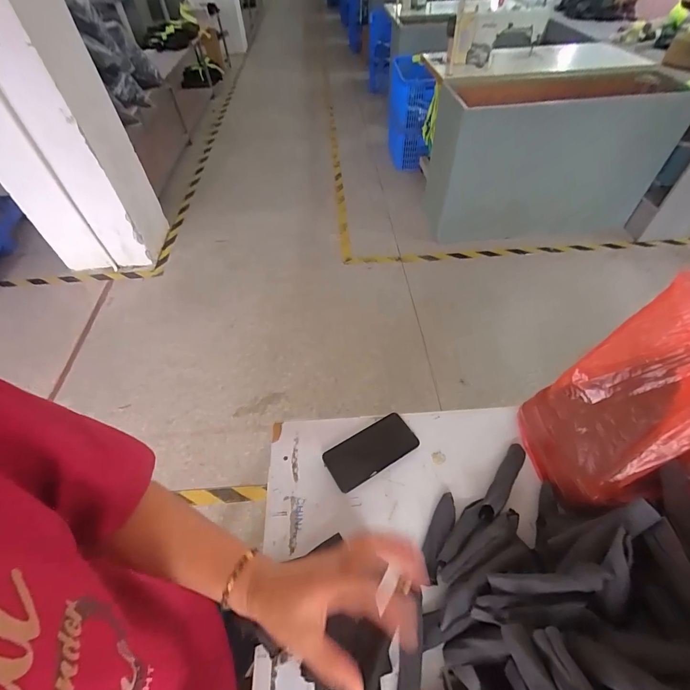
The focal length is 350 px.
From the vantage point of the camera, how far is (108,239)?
2.107 m

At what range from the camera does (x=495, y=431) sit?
2.154 feet

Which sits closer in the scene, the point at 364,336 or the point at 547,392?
the point at 547,392

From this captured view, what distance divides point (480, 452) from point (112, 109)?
2462 mm

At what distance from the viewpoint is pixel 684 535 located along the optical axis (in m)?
0.443

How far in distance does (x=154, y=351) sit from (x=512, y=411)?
1.623m

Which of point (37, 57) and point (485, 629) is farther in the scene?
point (37, 57)

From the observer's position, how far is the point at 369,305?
2106mm

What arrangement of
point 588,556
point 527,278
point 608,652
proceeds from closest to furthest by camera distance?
point 608,652
point 588,556
point 527,278

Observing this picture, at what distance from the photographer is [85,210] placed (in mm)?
1971

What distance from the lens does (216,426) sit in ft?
5.183

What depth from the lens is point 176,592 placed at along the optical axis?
1.292ft

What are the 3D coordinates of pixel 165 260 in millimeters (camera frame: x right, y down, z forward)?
(-1189, -557, 2346)

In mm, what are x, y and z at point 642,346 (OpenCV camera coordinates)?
(392, 2, 467)

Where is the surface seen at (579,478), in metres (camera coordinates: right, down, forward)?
(0.335, 0.190, 0.507)

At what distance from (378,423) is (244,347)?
4.291ft

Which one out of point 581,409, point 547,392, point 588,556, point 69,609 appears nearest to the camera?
point 69,609

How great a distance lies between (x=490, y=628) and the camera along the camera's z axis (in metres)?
0.446

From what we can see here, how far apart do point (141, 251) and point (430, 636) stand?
2.399 meters

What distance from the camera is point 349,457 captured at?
630 millimetres

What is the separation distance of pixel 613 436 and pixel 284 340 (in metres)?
1.611

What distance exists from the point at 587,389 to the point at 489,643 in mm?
361

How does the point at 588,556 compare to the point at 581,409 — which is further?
the point at 581,409
